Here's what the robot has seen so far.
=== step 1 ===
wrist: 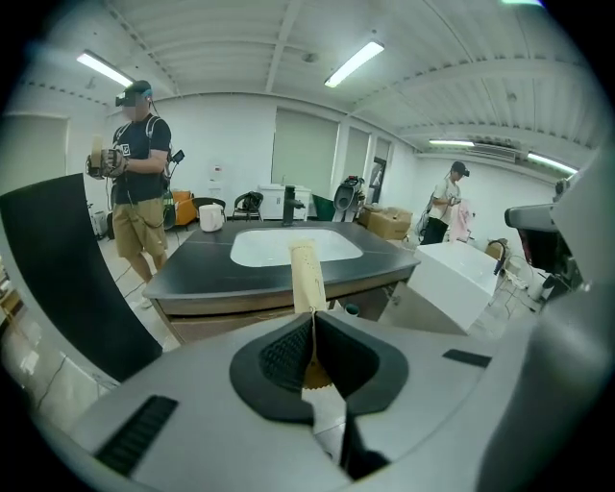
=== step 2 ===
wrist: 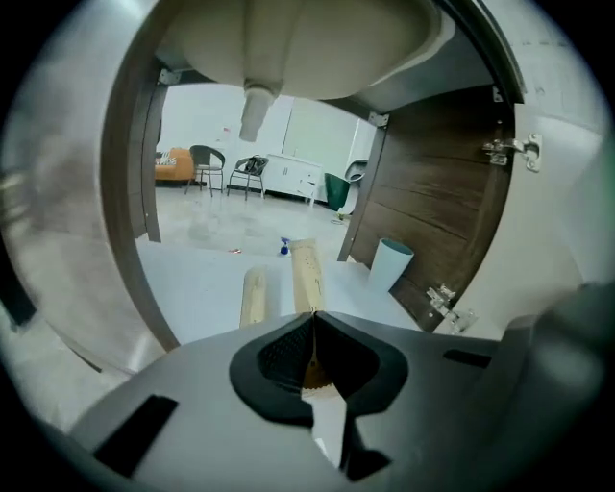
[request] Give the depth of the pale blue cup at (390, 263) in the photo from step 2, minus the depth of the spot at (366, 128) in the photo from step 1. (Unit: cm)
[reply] -281 centimeters
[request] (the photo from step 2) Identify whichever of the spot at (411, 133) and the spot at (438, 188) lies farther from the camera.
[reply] The spot at (411, 133)
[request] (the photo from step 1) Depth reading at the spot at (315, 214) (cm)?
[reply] 361 centimeters
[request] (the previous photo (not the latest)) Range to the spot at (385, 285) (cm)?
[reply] 43 centimeters
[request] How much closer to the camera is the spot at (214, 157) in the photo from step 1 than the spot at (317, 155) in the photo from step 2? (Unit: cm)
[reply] 56 centimeters
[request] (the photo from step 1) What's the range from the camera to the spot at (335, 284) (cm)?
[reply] 33 centimeters
